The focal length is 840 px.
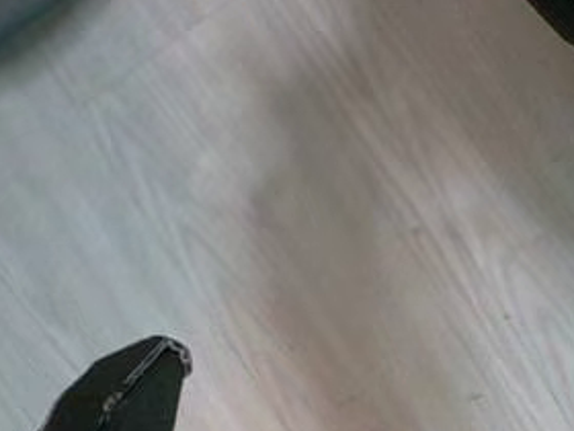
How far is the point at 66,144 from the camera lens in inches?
23.67

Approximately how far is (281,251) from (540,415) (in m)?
0.203

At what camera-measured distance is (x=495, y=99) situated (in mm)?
513

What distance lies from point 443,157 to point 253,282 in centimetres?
15.6

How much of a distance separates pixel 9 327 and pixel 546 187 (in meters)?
0.400

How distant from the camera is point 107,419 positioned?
0.085 meters

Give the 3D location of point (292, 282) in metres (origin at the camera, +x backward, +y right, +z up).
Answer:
(-0.570, 0.004, -0.045)

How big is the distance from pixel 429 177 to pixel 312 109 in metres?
0.087

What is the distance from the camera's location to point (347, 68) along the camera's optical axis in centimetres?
53.7

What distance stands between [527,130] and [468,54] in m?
0.059

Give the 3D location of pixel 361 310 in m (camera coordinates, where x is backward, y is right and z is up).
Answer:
(-0.558, 0.051, -0.064)

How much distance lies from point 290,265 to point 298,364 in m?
0.069

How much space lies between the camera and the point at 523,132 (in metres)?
0.510

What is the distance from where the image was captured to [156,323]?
1.989ft

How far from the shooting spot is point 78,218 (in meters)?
0.609

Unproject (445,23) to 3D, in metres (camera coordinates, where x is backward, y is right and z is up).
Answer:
(-0.516, 0.098, 0.118)

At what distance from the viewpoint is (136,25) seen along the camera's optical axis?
1.881ft

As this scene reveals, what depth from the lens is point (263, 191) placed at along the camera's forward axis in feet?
1.856
